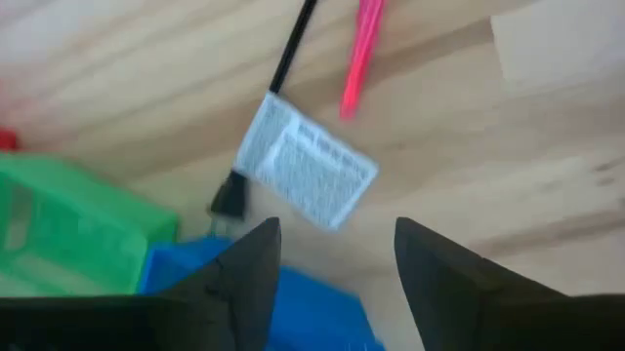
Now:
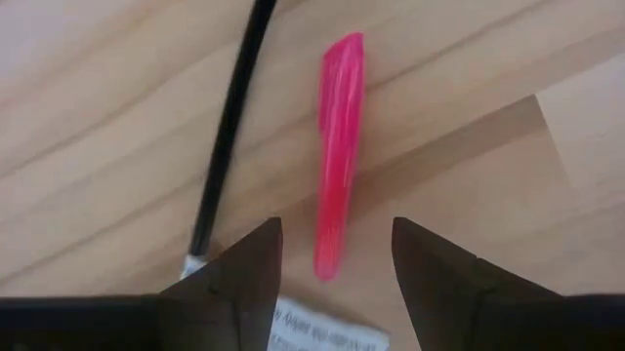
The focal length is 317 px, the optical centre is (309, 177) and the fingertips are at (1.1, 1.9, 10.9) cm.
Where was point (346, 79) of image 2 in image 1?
out of view
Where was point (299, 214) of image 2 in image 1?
[335, 79]
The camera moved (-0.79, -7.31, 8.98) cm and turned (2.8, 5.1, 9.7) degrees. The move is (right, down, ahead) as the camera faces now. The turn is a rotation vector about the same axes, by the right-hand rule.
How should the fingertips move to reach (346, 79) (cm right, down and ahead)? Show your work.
In image 1: out of view, so can't triangulate
Depth ≈ 11.3 cm
Right of the camera = (x - centre x) * depth / focal length = (346 - 309) * 11.3 / 317 = 1.3 cm
Down from the camera = (y - centre y) * depth / focal length = (79 - 177) * 11.3 / 317 = -3.5 cm
From the fingertips = (right, down, depth) - fingertips = (1.3, -3.5, 11.3) - (1.1, 1.9, 10.9) = (0.2, -5.4, 0.4) cm
Would closing now pinch that exact spot? no
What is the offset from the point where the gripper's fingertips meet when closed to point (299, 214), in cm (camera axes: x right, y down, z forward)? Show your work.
In image 1: (335, 79)
Lens distortion: small
Corrected for the turn = (335, 79) rotated by (-2.8, -5.1, -9.7) degrees = (291, 95)
Disparity in y = 95 - 214 = -119 px
Pixels from centre = 95 - 177 = -82 px
Depth = (focal length * move down - pixels from centre * move ahead) / disparity = (317 * (-7.31) - (-82) * 8.98) / (-119) = (-2317.27 - (-736.36)) / (-119) = -1580.91 / (-119) = 13.3 cm
Right of the camera = (x - centre x) * depth / focal length = (299 - 309) * 13.3 / 317 = -0.4 cm
Down from the camera = (y - centre y) * depth / focal length = (214 - 177) * 13.3 / 317 = 1.6 cm
From the fingertips = (right, down, depth) - fingertips = (-0.4, 1.6, 13.3) - (1.1, 1.9, 10.9) = (-1.5, -0.3, 2.4) cm
Would closing now pinch that exact spot? no
